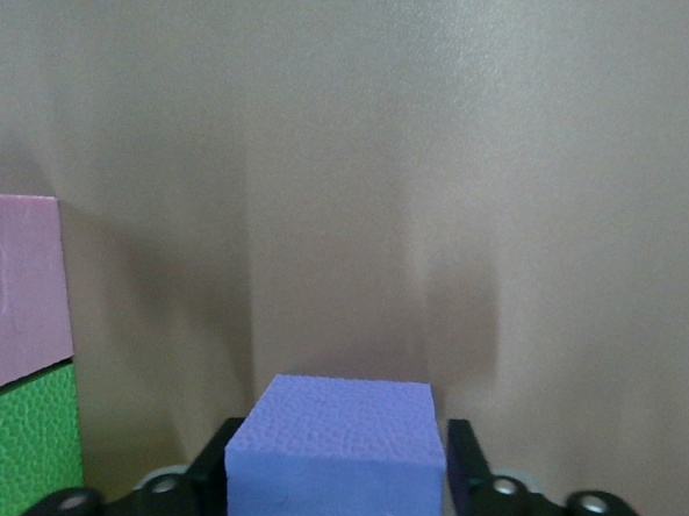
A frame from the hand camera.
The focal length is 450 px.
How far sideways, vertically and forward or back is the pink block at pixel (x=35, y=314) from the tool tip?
11.0 cm to the left, 5.2 cm up and 0.2 cm back.
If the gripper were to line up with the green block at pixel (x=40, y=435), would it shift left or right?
Looks like left.
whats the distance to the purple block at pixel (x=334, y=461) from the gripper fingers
4.9 cm.
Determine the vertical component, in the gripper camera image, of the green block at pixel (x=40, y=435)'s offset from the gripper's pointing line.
You need 0.8 cm up.
